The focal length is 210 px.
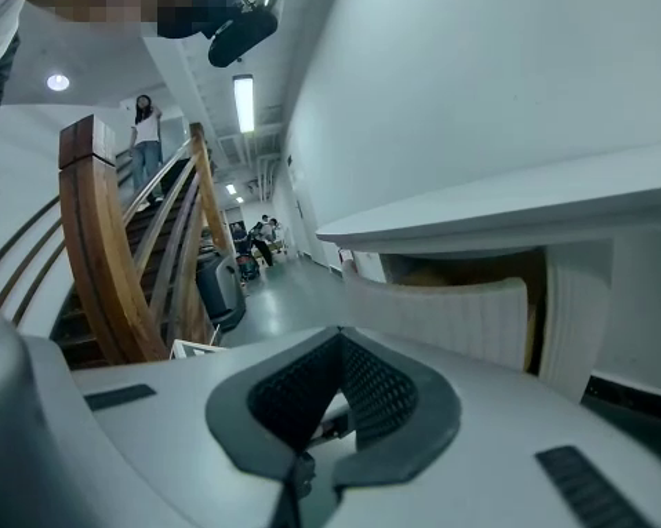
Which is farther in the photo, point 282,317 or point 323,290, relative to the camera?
point 323,290

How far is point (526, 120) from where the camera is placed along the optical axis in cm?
34.6

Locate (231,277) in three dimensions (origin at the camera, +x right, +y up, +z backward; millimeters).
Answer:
(-1017, -160, -2070)

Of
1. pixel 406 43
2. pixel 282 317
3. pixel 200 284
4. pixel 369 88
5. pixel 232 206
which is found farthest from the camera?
pixel 232 206

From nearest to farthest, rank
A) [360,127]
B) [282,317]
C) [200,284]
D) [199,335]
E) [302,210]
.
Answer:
[360,127], [199,335], [200,284], [282,317], [302,210]

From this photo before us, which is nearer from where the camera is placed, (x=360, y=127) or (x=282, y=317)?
(x=360, y=127)

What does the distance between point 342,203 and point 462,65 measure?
1.428 metres

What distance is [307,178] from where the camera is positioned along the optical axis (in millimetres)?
2557

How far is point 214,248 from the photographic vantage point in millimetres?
2046

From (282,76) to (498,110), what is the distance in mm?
2644

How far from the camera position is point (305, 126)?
6.538 feet

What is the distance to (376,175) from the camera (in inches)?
46.42

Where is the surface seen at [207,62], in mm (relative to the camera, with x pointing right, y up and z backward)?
(-1307, 1938, -1342)

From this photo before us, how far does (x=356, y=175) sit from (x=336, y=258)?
4.250 ft

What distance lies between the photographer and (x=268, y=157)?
3772 millimetres

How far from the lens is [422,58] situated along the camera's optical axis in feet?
1.721

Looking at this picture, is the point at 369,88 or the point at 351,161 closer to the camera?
the point at 369,88

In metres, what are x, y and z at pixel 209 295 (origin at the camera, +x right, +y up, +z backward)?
(-1.061, -0.302, -1.730)

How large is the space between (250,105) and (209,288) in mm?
2058

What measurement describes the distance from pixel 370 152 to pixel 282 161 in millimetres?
3116

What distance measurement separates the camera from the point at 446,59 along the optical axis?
450 mm

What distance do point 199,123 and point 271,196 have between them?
9.722 ft

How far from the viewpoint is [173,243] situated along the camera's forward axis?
1.099 m
